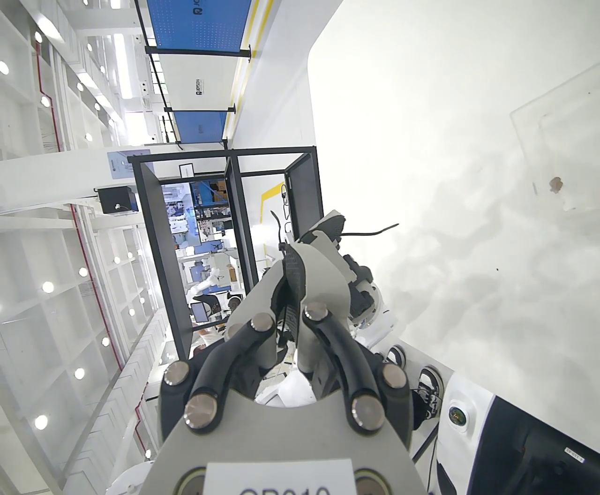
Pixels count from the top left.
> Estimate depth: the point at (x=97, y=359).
Depth: 366.8 centimetres.
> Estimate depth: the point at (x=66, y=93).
Depth: 320.0 centimetres.
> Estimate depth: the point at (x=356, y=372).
Depth: 6.5 centimetres.
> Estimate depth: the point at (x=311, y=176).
Depth: 103.1 centimetres.
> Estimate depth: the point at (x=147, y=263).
Depth: 489.6 centimetres.
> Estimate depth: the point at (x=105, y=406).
Depth: 325.5 centimetres.
